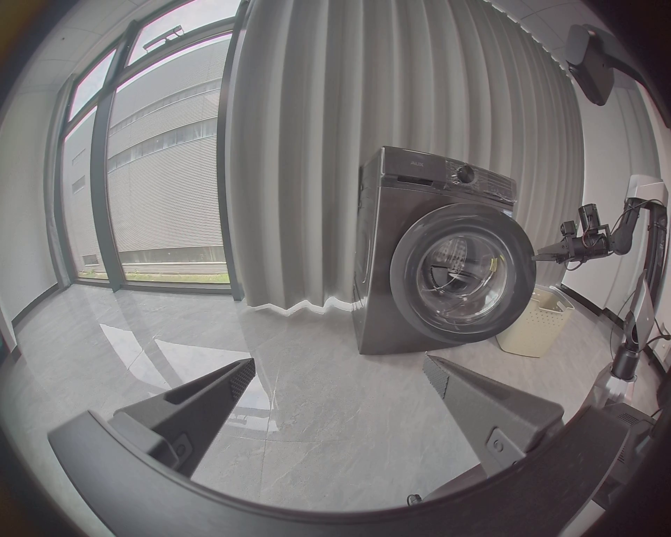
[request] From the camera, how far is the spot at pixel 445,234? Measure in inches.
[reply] That's 22.3 in.
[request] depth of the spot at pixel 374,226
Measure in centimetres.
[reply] Looks like 57.4 cm.
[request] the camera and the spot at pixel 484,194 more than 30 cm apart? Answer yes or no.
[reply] yes
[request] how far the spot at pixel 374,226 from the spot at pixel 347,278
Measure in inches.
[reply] Around 21.2 in.
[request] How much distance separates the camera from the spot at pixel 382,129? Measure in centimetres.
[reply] It's roughly 78.6 cm from the lens.
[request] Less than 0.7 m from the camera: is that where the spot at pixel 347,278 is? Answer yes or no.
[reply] no
